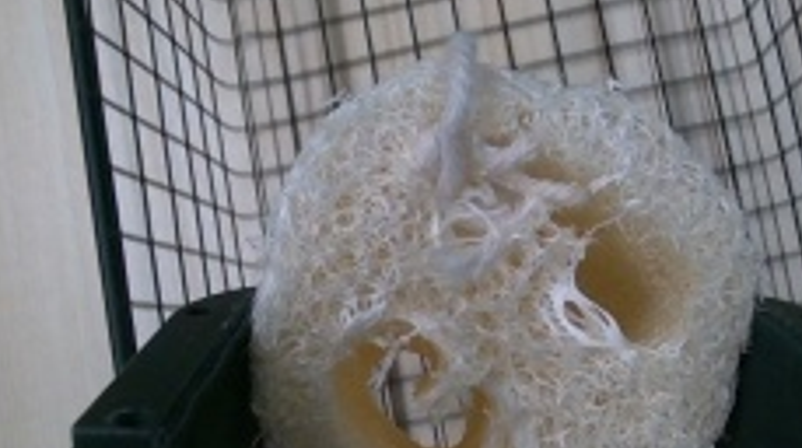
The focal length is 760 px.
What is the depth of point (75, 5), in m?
0.141
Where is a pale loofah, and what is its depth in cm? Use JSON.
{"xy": [509, 239], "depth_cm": 8.2}
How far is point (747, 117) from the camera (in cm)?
20.3
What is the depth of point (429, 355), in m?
0.084
